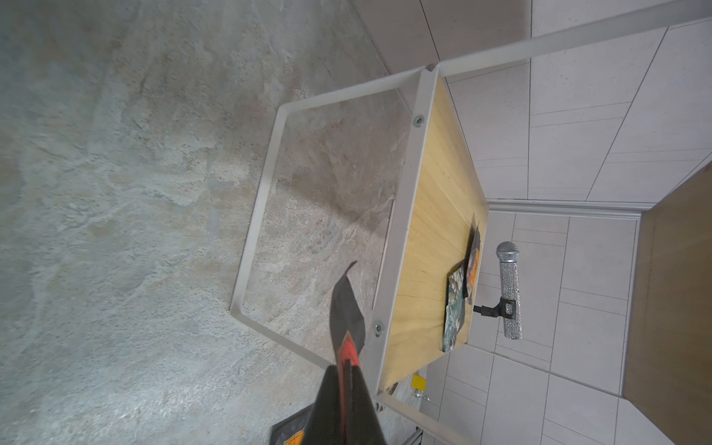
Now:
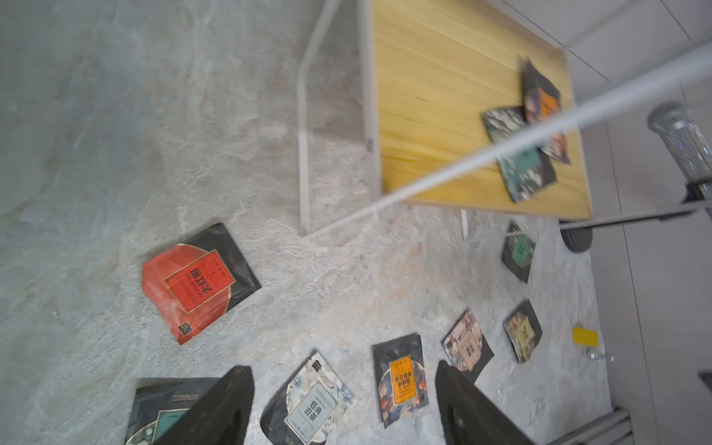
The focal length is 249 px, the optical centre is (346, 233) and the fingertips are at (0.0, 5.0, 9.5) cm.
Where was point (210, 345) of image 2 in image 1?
out of view
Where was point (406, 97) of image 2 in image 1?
[416, 273]
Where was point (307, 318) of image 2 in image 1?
[211, 412]
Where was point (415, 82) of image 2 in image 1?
[424, 256]
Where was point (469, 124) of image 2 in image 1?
[440, 287]
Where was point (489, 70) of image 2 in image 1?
[459, 231]
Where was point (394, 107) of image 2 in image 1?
[407, 287]
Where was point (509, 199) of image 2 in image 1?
[442, 351]
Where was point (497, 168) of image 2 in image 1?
[443, 323]
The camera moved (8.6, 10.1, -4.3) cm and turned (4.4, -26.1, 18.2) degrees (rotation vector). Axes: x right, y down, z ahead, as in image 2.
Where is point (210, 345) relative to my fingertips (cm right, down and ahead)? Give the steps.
Match in image 1: out of view, so can't triangulate
Estimated depth ≈ 24.3 cm
Right of the camera ≈ -13.2 cm
Down from the camera ≈ 10.2 cm
Offset = (right, down, depth) − fingertips = (-13.2, 10.2, 24.3) − (0.0, 5.0, 9.5) = (-13.2, 5.2, 14.8) cm
Between the fingers? no
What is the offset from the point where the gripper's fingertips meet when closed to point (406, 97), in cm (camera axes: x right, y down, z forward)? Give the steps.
Match in image 1: (416, 273)
Lens distortion: small
Corrected for the turn = (416, 273) rotated by (-4.4, 26.1, -18.2) degrees = (586, 254)
Disparity in x = 586 − 406 = 180 px
Pixels from centre = 586 − 346 = 240 px
Depth = (focal length × move right − pixels from centre × move ahead) / disparity = (249 × 8.6 − 240 × (-4.3)) / 180 = (2141.4 − (-1032)) / 180 = 3173.4 / 180 = 17.6 cm
Right of the camera ≈ 4.3 cm
Down from the camera ≈ -9.0 cm
Offset = (right, down, depth) − fingertips = (4.3, -9.0, 17.6) − (0.0, 5.0, 9.5) = (4.3, -14.0, 8.1) cm
Between the fingers? no
